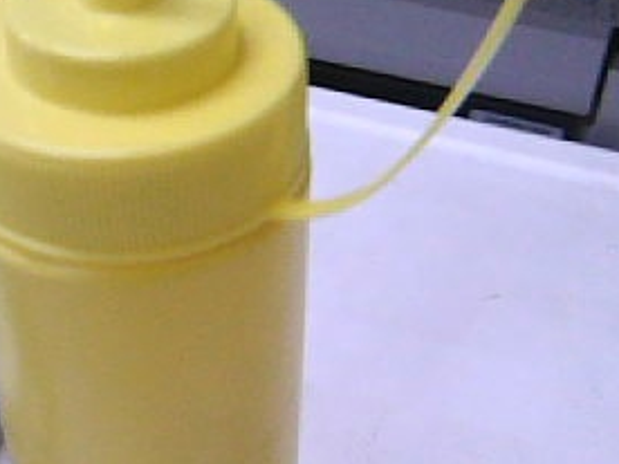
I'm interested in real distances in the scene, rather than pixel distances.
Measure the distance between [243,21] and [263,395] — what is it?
0.069m

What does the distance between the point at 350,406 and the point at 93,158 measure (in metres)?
0.196

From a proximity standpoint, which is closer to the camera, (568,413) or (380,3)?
(568,413)

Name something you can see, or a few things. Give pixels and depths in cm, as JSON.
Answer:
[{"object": "bottle", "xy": [135, 332], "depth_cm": 17.9}]

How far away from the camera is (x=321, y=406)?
0.338m

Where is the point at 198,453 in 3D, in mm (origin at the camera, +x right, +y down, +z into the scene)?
(-20, 40, 203)

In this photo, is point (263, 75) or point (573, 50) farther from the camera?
point (573, 50)

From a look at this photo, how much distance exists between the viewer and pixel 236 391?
0.197 meters

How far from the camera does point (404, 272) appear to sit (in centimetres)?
38.7

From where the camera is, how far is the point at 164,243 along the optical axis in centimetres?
16.9

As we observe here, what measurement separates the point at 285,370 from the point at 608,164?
0.868 ft

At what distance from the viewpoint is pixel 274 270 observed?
0.187 metres

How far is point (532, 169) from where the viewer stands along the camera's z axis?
0.435 metres

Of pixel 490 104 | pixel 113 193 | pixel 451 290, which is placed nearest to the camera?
pixel 113 193

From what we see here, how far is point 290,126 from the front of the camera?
0.176 metres

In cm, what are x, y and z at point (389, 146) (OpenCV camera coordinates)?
(3.2, -3.4, 44.5)

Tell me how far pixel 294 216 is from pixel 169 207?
27mm

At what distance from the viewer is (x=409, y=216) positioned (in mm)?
411
